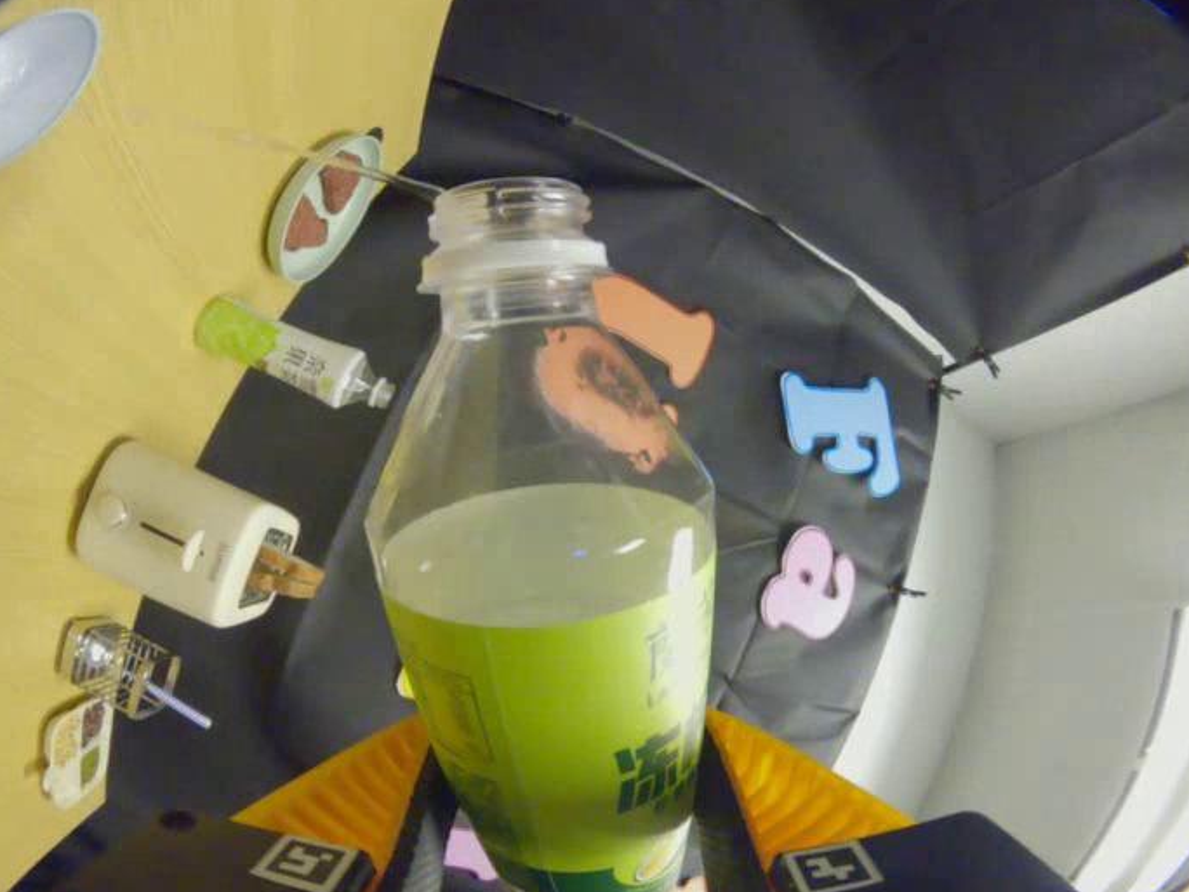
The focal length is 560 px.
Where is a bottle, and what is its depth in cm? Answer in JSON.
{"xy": [539, 520], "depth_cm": 8.2}
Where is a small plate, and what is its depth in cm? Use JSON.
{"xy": [308, 259], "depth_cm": 60.1}
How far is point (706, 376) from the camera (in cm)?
95.8
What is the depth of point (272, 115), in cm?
32.8
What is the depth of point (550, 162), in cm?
84.5
